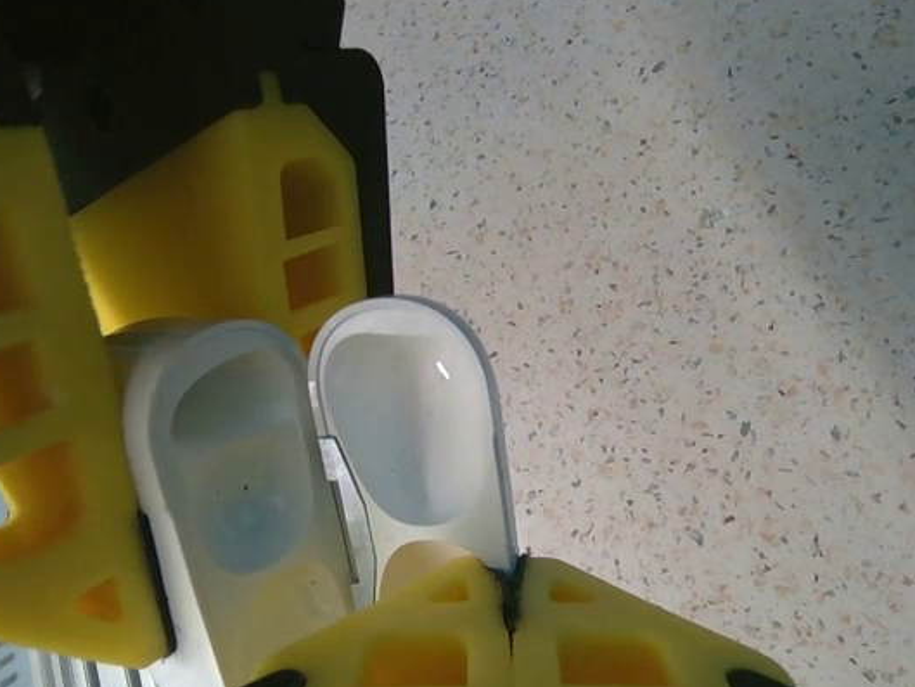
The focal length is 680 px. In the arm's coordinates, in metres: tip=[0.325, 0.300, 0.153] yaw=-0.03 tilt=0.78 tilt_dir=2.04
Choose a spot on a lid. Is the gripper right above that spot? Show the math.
Lid: pixel (412, 416)
Spot straight below the gripper: (702, 530)
Error right in the picture ≈ -0.008 m
Error up in the picture ≈ 0.024 m
Picture right, in the arm's axes = (cos(yaw), sin(yaw)) = (cos(-0.03), sin(-0.03)) = (1.000, -0.030)
Picture up, in the arm's axes = (-sin(yaw), cos(yaw)) = (0.030, 1.000)
Move = error right × picture right + error up × picture up = -0.008 × (1.000, -0.030) + 0.024 × (0.030, 1.000) = (-0.007, 0.024) m
Goal = tip + move = (0.325, 0.300) + (-0.007, 0.024) = (0.318, 0.324) m
Length of the move = √((-0.007)² + 0.024²) = 0.025 m
Lined up (within 0.02 m)? 0.025 ≥ 0.02, so no
